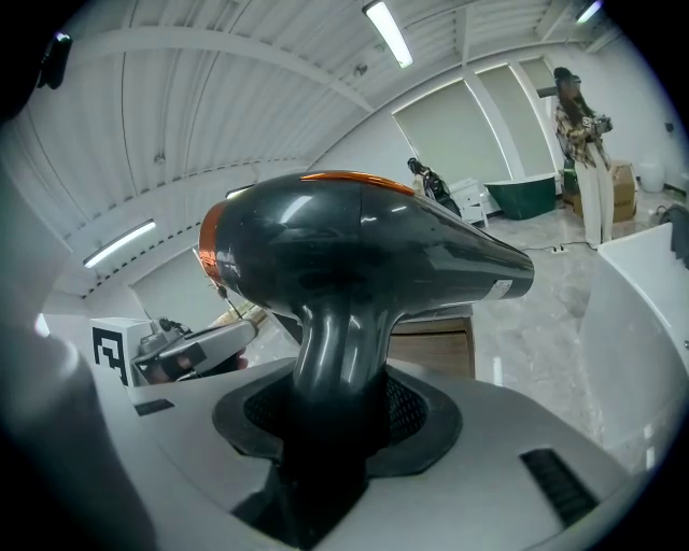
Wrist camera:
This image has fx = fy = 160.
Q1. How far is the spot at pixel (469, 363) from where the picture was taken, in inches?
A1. I'd estimate 17.1 in.

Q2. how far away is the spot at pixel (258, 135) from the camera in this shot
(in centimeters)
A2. The depth is 176.1 cm.

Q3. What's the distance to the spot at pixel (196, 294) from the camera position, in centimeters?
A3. 303.8 cm, roughly.

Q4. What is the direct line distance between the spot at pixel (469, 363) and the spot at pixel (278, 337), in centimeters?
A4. They're about 345.3 cm apart.

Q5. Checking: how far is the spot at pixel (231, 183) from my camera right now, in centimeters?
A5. The camera is 242.0 cm from the spot at pixel (231, 183).

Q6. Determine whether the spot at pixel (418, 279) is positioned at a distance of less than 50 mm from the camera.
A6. No.

